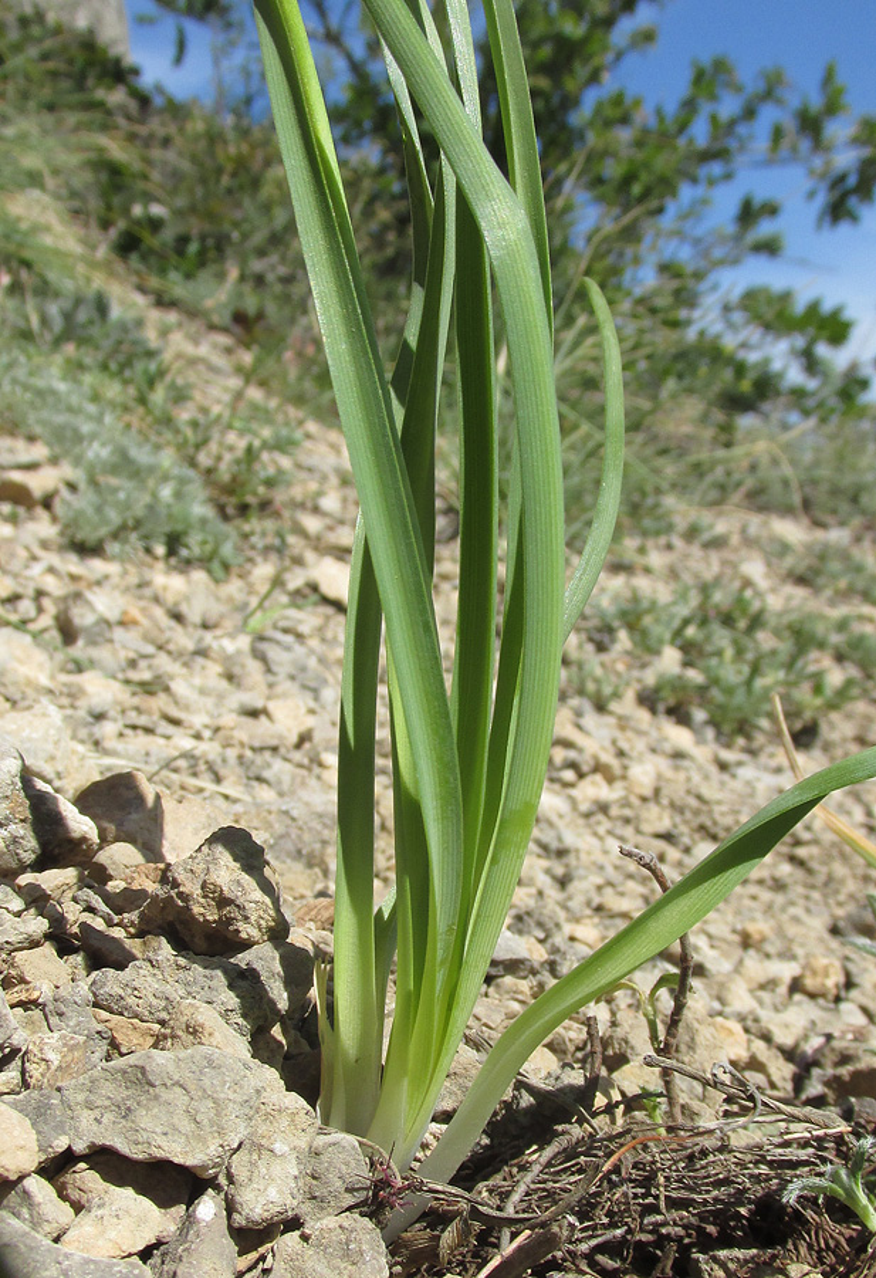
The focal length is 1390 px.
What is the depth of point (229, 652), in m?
0.55
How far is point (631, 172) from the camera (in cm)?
98.2
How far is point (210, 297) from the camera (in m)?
0.94
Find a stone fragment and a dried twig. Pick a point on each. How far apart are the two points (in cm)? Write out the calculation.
Stone fragment: pixel (166, 1106), depth: about 27.3 cm
Dried twig: pixel (680, 989), depth: about 31.3 cm
Difference in the image plane: about 10.9 cm
Depth difference = 31.3 - 27.3 = 4.0 cm
Straight-line distance = sqrt(difference in the image plane^2 + depth difference^2) = sqrt(10.9^2 + 4.0^2) = 11.6 cm
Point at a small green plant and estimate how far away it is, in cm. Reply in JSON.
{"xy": [730, 655], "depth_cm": 69.8}
